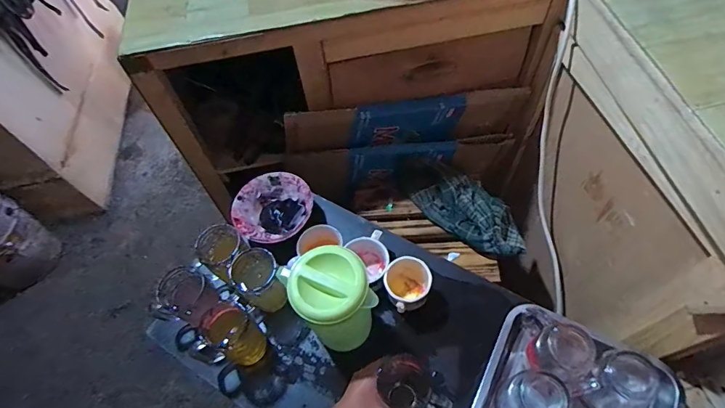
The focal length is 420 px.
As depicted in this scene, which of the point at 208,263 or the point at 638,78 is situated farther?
the point at 208,263

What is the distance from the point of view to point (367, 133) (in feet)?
3.01

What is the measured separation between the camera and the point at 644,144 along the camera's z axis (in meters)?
0.63

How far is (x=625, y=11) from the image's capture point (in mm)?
667

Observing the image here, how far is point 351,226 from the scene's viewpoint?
0.86m

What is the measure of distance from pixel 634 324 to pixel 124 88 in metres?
2.37

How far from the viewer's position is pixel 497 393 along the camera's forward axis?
0.66m

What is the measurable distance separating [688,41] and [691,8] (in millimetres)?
87

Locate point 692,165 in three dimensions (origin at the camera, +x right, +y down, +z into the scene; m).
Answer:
(0.428, -0.049, 0.544)

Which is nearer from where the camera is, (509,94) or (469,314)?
(469,314)

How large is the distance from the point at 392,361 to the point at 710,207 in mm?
462

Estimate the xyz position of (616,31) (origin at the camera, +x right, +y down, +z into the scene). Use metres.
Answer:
(0.388, -0.264, 0.641)

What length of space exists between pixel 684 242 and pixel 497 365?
0.33 m

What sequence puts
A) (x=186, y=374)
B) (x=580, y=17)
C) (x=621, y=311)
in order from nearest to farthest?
(x=580, y=17) < (x=621, y=311) < (x=186, y=374)

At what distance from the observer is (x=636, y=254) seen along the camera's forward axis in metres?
0.73

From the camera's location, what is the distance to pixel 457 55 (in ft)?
2.78

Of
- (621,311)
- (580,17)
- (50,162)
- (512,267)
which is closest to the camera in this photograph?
(580,17)

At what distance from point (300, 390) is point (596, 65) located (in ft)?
2.42

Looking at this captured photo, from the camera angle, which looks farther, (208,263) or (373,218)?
(373,218)

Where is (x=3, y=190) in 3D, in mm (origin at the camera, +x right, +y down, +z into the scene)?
(-1529, -57, 1789)

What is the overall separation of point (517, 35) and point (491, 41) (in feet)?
0.18

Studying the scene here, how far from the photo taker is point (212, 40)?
2.321 feet

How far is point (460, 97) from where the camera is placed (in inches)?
34.83
